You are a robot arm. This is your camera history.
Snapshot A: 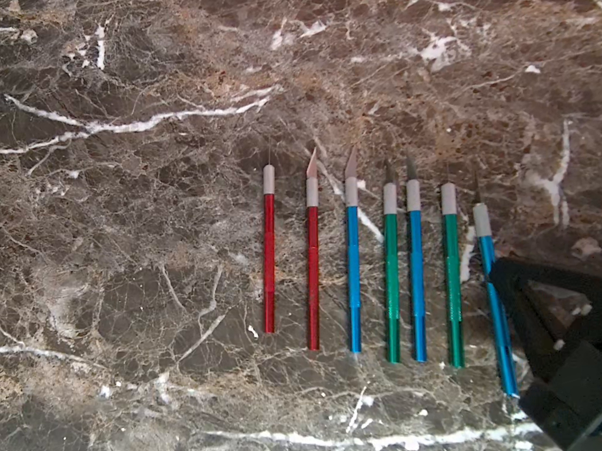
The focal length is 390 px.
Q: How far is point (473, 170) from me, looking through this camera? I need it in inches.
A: It's 12.7 in away.
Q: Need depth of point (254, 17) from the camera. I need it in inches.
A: I'd say 13.3 in.
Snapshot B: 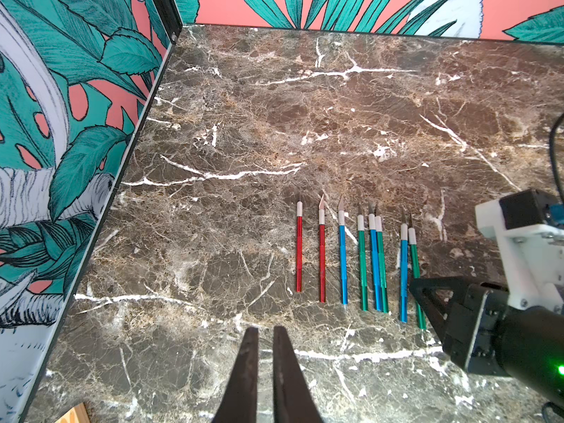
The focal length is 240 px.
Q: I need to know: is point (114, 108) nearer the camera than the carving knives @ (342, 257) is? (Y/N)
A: N
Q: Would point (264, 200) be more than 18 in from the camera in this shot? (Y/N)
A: N
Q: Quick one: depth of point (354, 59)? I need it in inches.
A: The camera is 17.3 in from point (354, 59).
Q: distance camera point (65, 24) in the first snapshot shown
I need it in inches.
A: About 12.7 in.
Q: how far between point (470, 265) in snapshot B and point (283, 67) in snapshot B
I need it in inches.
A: About 16.1 in apart.
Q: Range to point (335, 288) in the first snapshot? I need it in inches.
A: I'd say 11.4 in.
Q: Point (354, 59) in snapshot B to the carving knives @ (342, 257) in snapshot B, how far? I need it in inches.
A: Estimated: 13.5 in.
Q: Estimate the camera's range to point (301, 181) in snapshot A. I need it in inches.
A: It's about 12.1 in away.
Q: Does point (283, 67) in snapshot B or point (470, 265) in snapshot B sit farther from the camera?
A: Farther: point (283, 67) in snapshot B
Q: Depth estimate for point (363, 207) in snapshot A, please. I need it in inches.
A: The depth is 12.1 in.
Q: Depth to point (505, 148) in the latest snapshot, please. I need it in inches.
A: Roughly 14.8 in from the viewpoint.
